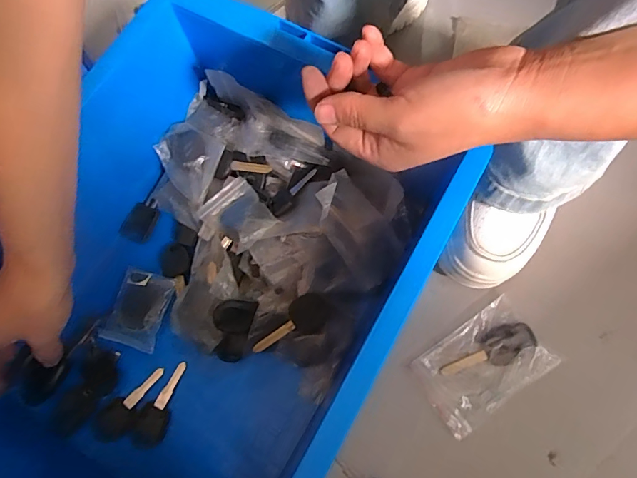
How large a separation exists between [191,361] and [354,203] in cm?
21.8

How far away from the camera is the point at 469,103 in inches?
7.40

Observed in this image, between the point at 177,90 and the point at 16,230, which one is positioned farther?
the point at 177,90

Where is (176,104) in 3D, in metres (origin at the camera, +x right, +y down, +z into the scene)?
(-0.145, -0.137, 0.409)

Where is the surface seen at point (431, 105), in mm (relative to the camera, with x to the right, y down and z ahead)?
(54, -64, 194)

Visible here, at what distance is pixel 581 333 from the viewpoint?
15.19 inches

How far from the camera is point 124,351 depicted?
38.9 centimetres

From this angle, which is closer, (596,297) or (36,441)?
(36,441)

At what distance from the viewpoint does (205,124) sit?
420mm

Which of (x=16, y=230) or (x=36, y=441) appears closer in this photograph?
(x=16, y=230)

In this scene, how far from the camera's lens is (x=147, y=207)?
1.398ft

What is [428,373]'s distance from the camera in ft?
1.252

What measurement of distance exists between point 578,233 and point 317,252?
281 millimetres

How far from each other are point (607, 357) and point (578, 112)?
12.00 inches

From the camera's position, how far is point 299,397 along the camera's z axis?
0.373 m

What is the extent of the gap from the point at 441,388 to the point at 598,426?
0.470 ft

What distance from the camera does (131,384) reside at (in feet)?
1.255

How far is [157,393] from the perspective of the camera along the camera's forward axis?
1.243 ft

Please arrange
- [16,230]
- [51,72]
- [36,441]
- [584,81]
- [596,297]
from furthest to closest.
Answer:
[596,297]
[36,441]
[16,230]
[51,72]
[584,81]

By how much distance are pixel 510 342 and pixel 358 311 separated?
0.484ft

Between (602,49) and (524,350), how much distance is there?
10.94 inches

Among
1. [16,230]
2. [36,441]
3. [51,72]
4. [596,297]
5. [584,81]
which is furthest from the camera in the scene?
[596,297]

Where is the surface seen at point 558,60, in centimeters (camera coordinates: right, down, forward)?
(11.1, -8.2, 18.6)
